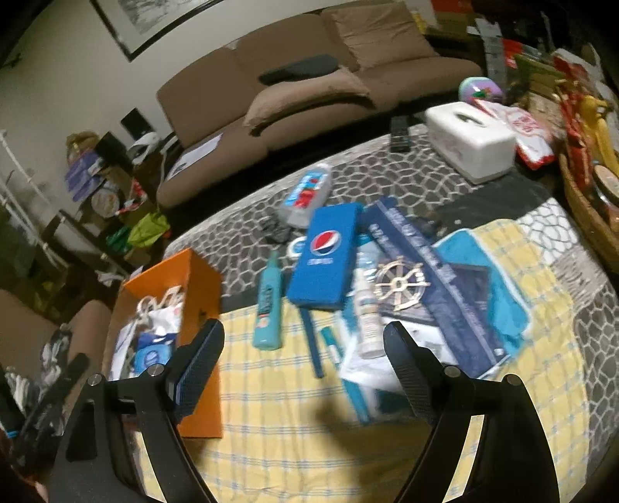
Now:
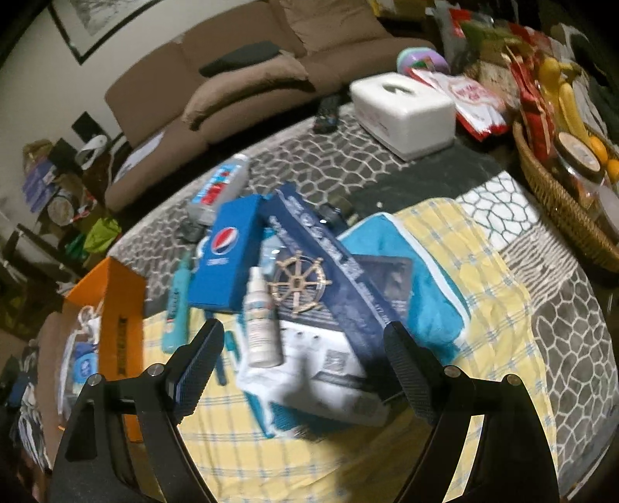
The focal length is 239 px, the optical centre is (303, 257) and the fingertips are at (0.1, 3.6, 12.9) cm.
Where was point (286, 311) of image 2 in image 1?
[387, 308]
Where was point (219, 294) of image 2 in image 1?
[325, 291]
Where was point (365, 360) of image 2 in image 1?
[456, 350]
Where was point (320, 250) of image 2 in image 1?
[418, 256]
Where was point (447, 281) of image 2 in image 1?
[515, 287]
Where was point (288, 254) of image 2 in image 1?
[387, 258]
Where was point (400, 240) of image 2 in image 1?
[480, 252]
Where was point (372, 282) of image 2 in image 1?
[462, 285]
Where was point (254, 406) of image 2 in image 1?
[353, 396]
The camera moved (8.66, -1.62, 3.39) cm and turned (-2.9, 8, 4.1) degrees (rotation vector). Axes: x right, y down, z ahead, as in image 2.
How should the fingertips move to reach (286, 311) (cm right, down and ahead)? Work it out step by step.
Match in image 1: (387, 308)
Lens distortion: too large to triangulate
Depth ~ 25.3 cm
Right of the camera ~ -1.9 cm
Down from the camera ~ 5.9 cm
From the fingertips = (right, down, depth) - fingertips = (-1.9, 5.9, 25.3) - (0.1, 3.6, 12.9) = (-2.0, 2.3, 12.4) cm
Between the fingers? no
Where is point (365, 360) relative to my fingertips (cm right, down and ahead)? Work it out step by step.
Match in image 1: (456, 350)
Lens distortion: too large to triangulate
Depth ~ 20.3 cm
Right of the camera ~ 5.7 cm
Down from the camera ~ 9.7 cm
From the fingertips = (right, down, depth) - fingertips = (5.7, 9.7, 20.3) - (0.1, 3.6, 12.9) = (5.6, 6.1, 7.4) cm
Between the fingers? no
